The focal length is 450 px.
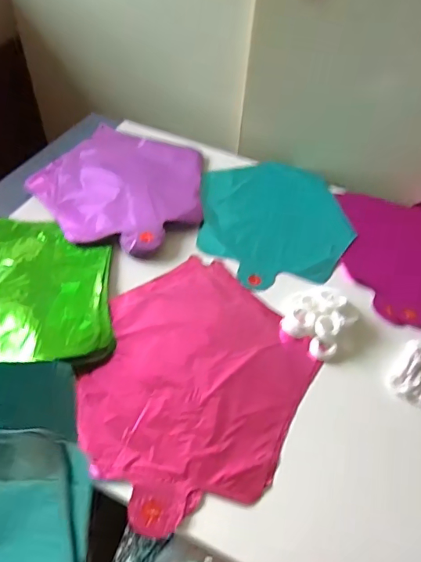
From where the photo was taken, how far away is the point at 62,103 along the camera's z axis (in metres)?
0.970

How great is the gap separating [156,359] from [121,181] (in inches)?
10.78

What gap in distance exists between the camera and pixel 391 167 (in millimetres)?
698

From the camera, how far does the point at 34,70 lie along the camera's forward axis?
36.00 inches

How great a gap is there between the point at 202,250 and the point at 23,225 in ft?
0.726

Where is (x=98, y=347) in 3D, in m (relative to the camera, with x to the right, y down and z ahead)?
(-0.108, 0.064, 0.433)

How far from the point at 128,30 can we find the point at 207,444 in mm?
932

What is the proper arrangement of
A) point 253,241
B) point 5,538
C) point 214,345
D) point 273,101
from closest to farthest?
1. point 5,538
2. point 214,345
3. point 253,241
4. point 273,101

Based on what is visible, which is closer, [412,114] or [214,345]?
[214,345]

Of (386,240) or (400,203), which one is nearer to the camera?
(386,240)

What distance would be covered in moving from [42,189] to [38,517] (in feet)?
1.544

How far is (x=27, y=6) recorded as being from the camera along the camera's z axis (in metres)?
0.856

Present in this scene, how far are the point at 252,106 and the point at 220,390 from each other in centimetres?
51.7

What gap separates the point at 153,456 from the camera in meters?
0.380

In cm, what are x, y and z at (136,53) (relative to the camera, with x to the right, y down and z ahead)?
(-16.7, -51.5, 101.6)

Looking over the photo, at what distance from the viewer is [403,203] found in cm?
68.3

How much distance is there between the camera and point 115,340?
1.485ft

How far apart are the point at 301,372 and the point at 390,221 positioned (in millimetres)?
319

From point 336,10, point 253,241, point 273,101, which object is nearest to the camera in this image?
point 253,241

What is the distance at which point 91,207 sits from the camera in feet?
1.874

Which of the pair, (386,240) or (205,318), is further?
(386,240)

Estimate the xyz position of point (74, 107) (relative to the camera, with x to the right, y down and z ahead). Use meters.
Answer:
(-0.299, -0.382, 0.989)

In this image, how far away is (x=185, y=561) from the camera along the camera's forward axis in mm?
428
